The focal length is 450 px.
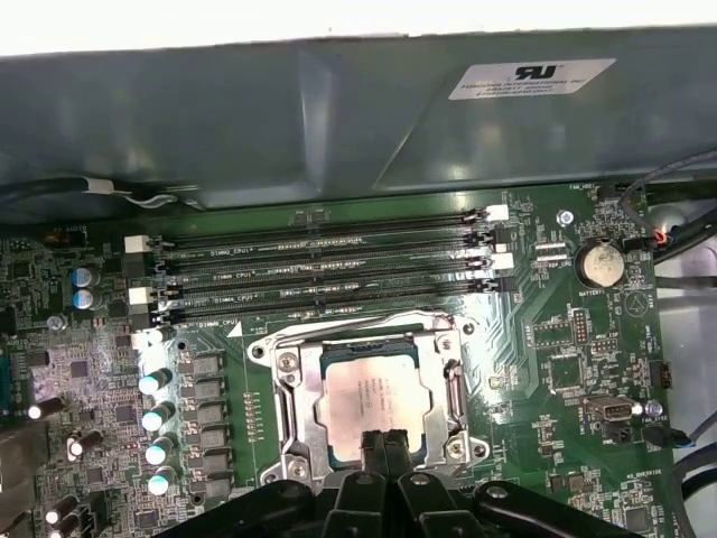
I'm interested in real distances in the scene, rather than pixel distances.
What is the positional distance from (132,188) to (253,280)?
0.196 feet

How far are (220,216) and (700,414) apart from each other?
0.863 ft

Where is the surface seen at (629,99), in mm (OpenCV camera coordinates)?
(69, -44, 111)

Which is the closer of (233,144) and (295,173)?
(233,144)

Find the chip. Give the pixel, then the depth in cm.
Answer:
(369, 407), 19.2 cm

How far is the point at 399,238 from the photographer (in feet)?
0.657

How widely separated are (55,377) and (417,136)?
0.178 m

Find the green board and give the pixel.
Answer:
(566, 371)

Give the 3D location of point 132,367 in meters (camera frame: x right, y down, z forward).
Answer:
(-0.097, 0.040, 0.190)

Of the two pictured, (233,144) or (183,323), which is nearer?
(233,144)

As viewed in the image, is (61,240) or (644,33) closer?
(644,33)

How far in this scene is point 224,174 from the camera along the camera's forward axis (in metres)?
0.155

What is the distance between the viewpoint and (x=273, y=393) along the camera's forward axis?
0.640ft

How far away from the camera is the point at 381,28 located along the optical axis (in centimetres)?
5.0

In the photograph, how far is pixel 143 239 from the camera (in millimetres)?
174

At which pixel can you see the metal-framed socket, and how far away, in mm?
[294,382], 193 mm

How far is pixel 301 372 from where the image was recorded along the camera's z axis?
7.55 inches

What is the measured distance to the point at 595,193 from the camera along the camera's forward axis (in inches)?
8.36

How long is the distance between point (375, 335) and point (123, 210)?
0.117 meters

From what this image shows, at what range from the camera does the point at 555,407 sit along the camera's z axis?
0.208 meters
